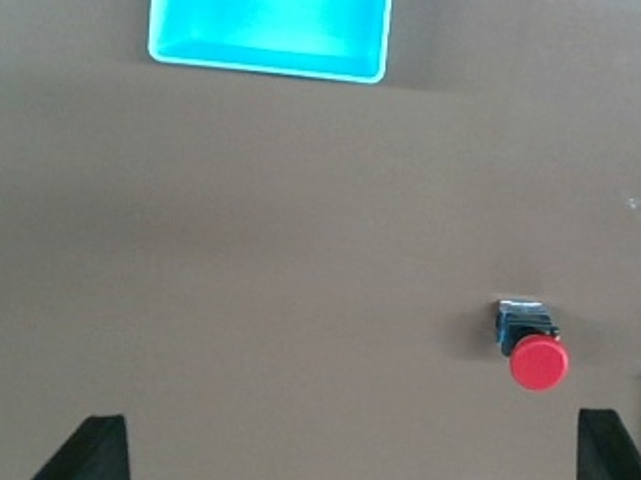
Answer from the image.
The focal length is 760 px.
[request] How far left or right of the fingertips is the red button at pixel (x=541, y=360) in centimetres?
[reply] right by 9.9 centimetres
[request] Is the red button at pixel (x=541, y=360) still farther away than 50 centimetres along the line the tool tip is pointing? Yes or no?
[reply] no
